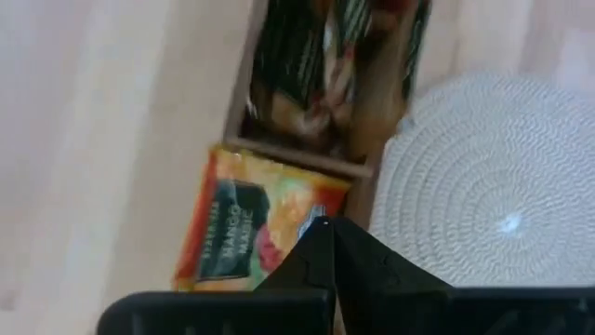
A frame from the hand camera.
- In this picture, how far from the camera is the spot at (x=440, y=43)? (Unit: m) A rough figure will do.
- 0.21 metres
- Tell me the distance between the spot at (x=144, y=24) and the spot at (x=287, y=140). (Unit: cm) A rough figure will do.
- 13 centimetres
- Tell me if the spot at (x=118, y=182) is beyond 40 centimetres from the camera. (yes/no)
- No
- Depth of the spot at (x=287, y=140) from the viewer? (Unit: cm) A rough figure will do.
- 16 centimetres
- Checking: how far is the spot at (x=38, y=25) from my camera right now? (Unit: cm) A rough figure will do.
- 19 centimetres
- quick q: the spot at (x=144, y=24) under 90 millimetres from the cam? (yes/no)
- No
